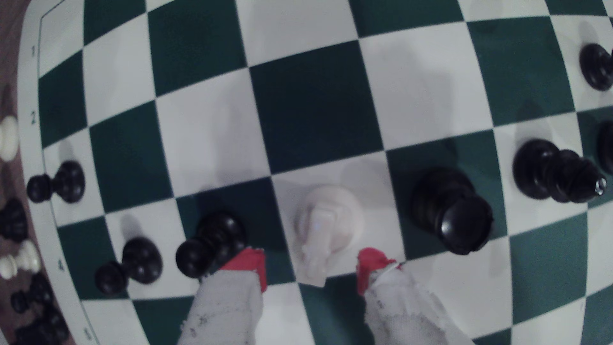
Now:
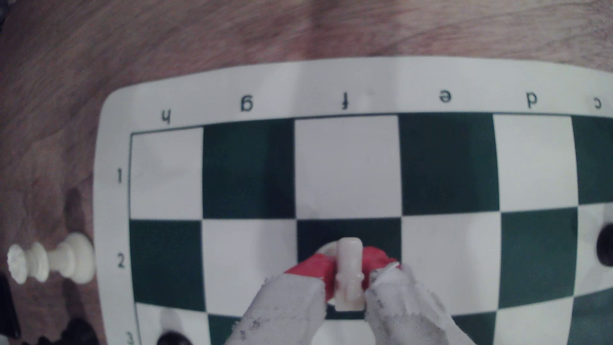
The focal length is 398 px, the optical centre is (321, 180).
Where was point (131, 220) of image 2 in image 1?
[39, 79]
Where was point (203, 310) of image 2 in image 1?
[85, 125]
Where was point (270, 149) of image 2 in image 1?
out of view
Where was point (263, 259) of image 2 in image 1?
[123, 55]
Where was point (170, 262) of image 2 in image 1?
[63, 95]
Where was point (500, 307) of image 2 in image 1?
[360, 34]
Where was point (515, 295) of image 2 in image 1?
[376, 20]
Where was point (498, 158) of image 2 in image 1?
out of view
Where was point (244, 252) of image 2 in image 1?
[110, 56]
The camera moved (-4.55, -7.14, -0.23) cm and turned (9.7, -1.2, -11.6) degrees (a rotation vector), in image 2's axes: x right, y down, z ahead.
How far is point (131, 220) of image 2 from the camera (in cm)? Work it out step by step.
In image 1: (39, 79)
Lens distortion: too large to triangulate
Estimated depth ~ 15.3 cm
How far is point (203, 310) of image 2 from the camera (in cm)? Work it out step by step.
In image 1: (85, 125)
Lens distortion: too large to triangulate
Estimated depth ~ 14.5 cm
